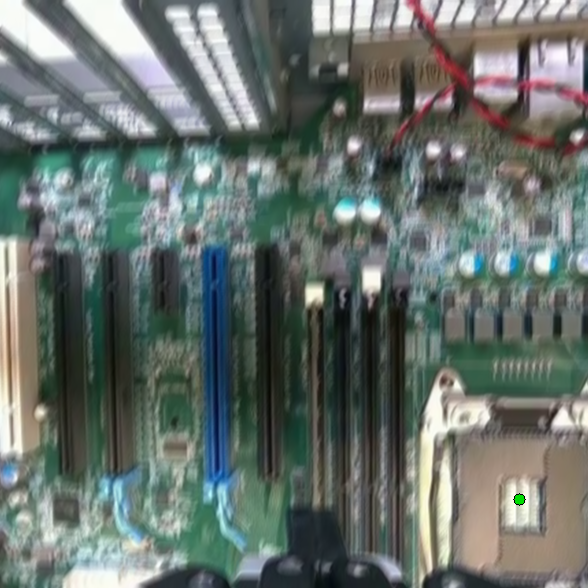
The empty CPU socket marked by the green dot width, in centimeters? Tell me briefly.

4.7 centimetres

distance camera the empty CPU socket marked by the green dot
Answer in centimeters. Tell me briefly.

Maybe 20.6 centimetres.

